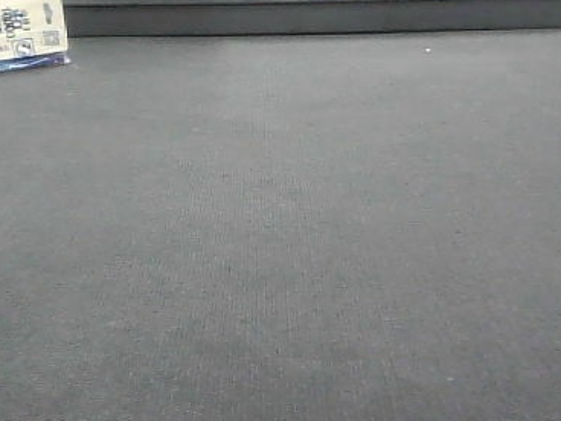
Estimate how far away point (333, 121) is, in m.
0.653
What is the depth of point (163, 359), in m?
0.330
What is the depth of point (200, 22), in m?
1.004
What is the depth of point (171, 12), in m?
1.003
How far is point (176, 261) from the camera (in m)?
0.414
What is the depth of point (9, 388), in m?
0.312
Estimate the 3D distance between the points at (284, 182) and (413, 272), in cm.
15.4
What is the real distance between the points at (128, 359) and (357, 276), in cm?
13.0
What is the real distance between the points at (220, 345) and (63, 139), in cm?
33.1
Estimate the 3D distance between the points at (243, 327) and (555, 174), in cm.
28.9
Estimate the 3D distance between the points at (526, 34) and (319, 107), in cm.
42.1
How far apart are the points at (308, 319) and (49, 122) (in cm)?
39.1
